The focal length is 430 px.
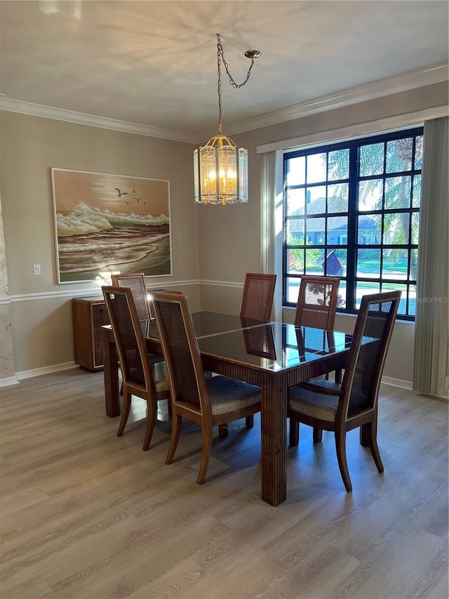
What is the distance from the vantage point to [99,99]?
165 inches

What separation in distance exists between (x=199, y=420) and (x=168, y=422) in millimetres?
986

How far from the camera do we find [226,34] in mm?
2910

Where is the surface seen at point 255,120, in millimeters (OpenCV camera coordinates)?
(350, -2050, 4980)

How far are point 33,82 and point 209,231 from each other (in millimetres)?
2737

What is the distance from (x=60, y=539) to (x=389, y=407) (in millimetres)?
2652

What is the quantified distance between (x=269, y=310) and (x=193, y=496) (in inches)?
69.1

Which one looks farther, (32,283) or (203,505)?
(32,283)

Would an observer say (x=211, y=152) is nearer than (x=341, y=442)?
No

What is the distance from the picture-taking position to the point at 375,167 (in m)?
4.29

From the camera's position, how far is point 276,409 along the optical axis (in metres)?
2.26

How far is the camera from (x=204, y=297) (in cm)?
605

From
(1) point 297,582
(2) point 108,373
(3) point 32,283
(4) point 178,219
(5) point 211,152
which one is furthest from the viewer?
(4) point 178,219

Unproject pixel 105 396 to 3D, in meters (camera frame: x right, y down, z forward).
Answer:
(-0.98, 0.80, 3.58)

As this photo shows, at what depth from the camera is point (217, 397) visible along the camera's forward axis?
258 cm

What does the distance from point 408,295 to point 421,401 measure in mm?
1012

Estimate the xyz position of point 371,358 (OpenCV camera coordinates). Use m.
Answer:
(0.83, 0.33, 2.45)

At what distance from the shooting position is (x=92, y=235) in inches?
195

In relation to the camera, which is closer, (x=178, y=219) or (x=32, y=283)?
(x=32, y=283)

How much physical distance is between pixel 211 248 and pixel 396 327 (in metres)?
2.69

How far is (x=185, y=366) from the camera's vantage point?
252 cm

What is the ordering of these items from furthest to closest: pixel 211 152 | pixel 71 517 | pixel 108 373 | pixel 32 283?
pixel 32 283 > pixel 108 373 > pixel 211 152 > pixel 71 517

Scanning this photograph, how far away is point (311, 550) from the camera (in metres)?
1.98
